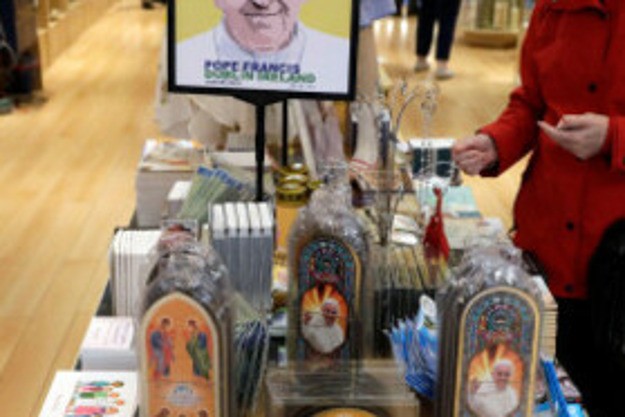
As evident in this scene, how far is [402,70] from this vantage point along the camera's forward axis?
30.7 ft

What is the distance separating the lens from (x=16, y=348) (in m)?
3.76

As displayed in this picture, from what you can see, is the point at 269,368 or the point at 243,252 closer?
the point at 269,368

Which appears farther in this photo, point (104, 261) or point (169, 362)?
point (104, 261)

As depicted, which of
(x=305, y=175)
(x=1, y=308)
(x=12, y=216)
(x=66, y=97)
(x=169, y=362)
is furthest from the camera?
(x=66, y=97)

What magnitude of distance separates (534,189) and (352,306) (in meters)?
0.74

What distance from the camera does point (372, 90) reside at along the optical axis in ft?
9.82

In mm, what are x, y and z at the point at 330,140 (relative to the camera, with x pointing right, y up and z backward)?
(50, 196, -2880)

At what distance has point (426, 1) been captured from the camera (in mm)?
9222

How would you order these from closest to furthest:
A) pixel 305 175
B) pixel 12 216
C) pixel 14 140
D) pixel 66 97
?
pixel 305 175, pixel 12 216, pixel 14 140, pixel 66 97

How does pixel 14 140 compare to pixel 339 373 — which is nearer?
pixel 339 373

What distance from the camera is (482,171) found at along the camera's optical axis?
2.28 metres

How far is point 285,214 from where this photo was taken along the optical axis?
2.35 metres

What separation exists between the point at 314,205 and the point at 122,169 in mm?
4687

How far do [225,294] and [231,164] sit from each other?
1.47 m

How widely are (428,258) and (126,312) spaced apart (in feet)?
2.07

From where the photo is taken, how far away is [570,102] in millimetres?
2094

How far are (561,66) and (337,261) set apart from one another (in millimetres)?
776

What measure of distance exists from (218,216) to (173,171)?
92cm

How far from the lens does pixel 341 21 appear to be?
7.03 ft

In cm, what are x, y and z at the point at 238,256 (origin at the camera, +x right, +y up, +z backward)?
(-14, -9, -180)

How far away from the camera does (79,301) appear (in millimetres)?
4200

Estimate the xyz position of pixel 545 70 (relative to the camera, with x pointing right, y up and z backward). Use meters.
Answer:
(0.49, 0.29, -2.13)
